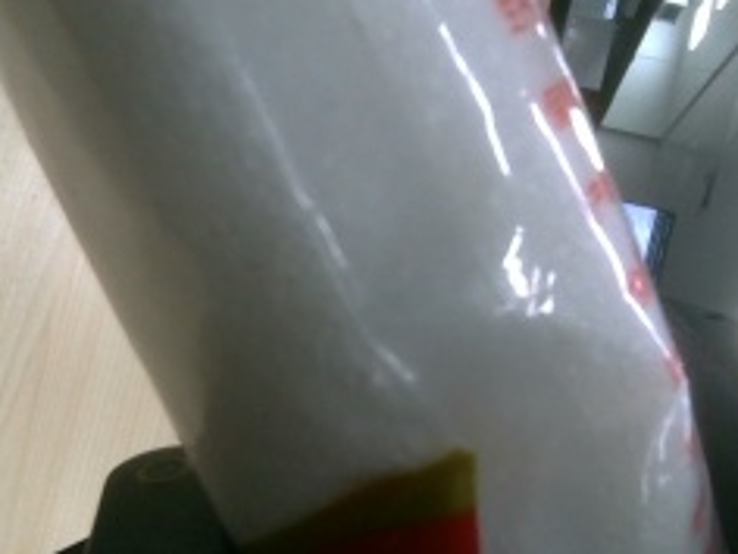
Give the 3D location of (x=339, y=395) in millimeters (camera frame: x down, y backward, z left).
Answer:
(11, -62, 3)

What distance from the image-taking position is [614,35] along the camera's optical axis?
310.8cm

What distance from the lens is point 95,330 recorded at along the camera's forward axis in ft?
1.135

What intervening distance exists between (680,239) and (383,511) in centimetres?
395.4

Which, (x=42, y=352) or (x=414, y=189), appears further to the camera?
(x=42, y=352)

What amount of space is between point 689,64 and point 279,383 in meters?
3.962

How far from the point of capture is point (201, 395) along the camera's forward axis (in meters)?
0.065

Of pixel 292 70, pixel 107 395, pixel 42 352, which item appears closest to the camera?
pixel 292 70

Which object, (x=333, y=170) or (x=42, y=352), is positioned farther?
(x=42, y=352)

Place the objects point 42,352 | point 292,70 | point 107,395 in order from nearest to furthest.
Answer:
point 292,70 < point 42,352 < point 107,395

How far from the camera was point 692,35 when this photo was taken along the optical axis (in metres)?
3.429

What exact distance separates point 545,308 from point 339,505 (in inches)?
1.06

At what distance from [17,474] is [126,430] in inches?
3.58

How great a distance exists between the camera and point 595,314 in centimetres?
6.6

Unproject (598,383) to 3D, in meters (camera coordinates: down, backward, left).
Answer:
(0.010, -0.065, -0.023)

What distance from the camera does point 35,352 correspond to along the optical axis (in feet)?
1.003

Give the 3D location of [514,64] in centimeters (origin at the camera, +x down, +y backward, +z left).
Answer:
(-2.0, -6.4, -1.4)

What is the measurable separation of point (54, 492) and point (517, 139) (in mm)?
348

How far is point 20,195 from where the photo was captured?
10.76 inches

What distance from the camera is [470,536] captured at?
6.2 centimetres

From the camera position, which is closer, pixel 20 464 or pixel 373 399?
pixel 373 399

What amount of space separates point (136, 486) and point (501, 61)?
0.058 meters

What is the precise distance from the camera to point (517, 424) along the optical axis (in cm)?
6.4
